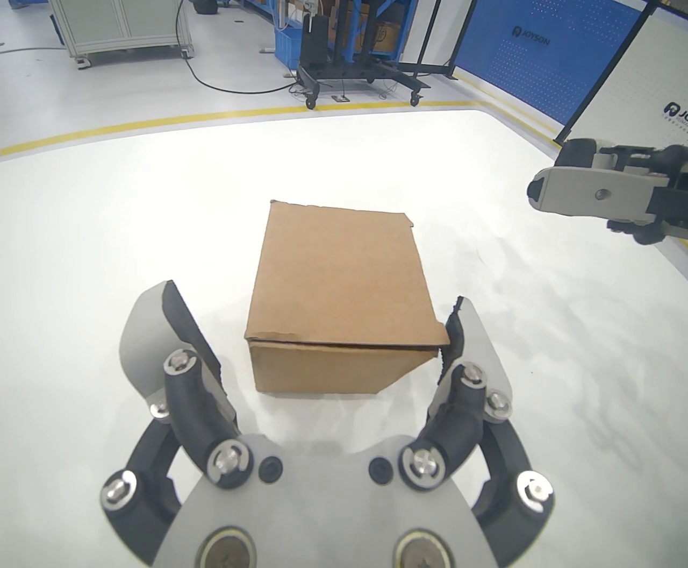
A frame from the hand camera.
- please estimate depth for pixel (196, 224)
I need it in centimetres.
- The image puts pixel (196, 224) at a depth of 22.7 centimeters.
- How much more distant than pixel (92, 145) is pixel (530, 43)? I need it in centimetres.
- Compared with pixel (92, 145), pixel (530, 43) is farther from the lens by 178.1 centimeters.
- From the camera, how far is pixel (213, 246)? I need it in centimetres.
- The image puts pixel (213, 246) at a depth of 21.6 centimeters.
- Estimate depth: pixel (83, 163). I need it in centimetres.
- Pixel (83, 163) lies at roughly 24.6 centimeters from the camera.
- camera to pixel (180, 96) distance pls
I need it in centimetres.
- From the lens, pixel (180, 96) is about 164.4 centimeters away.
- Taking 55 centimeters as the threshold, is pixel (163, 183) beyond it from the camera?
- no
- Q: distance between pixel (196, 224) and pixel (180, 96)? I need it in centimetres.
- Going straight from pixel (196, 224) to pixel (180, 96) covers 207.1 centimeters.
